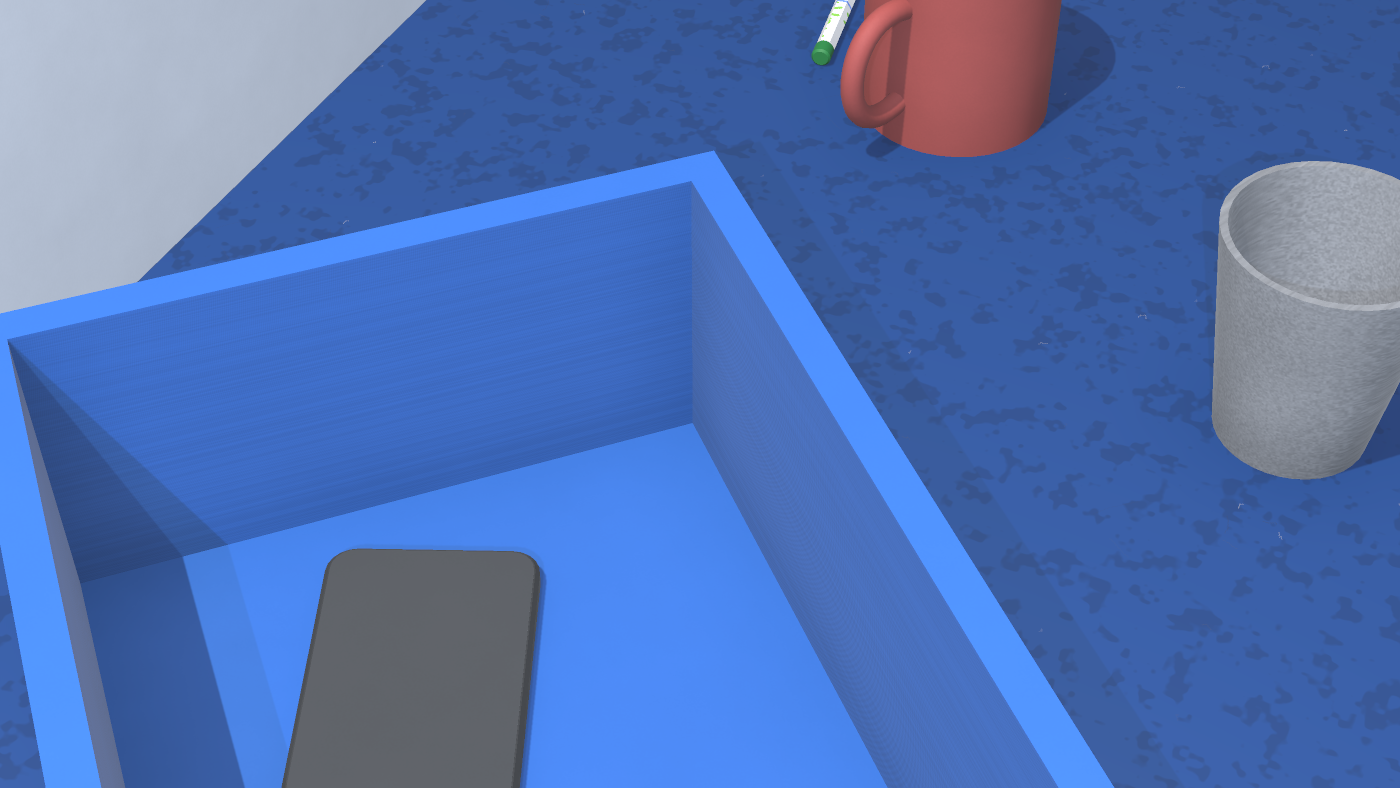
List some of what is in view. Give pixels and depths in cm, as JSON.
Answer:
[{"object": "cup", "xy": [1293, 346], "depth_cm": 75.3}]

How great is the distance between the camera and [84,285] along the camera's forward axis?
99.0 cm

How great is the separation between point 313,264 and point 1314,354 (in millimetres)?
347

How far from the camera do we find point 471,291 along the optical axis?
741mm

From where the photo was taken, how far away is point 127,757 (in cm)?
70.9

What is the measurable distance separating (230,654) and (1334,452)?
16.01 inches

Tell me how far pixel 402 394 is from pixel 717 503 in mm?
123

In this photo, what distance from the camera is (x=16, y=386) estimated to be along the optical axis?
0.668m

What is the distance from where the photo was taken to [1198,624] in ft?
2.475

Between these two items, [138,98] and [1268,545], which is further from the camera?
[138,98]

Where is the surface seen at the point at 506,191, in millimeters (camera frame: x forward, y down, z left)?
(933, -88, 84)

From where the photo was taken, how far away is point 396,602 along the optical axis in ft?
2.452

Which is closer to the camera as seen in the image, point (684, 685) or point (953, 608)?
point (953, 608)

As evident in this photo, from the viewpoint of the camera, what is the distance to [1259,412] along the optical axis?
2.583ft

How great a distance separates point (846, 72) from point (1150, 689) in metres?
0.305

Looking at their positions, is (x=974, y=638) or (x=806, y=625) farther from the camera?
(x=806, y=625)

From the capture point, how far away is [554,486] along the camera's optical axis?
80.0 cm

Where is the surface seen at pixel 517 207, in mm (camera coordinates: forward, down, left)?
(733, -64, 62)
